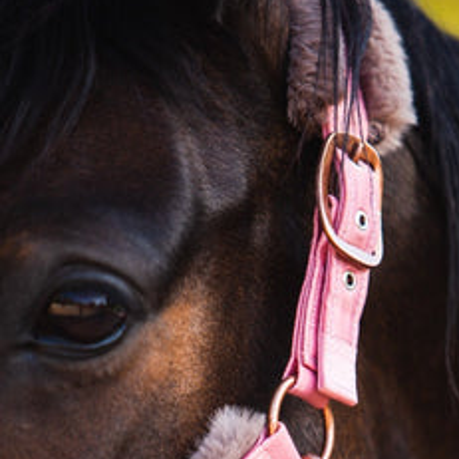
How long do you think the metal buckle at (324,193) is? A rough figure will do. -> ~6cm
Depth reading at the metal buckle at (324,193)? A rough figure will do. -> ~65cm
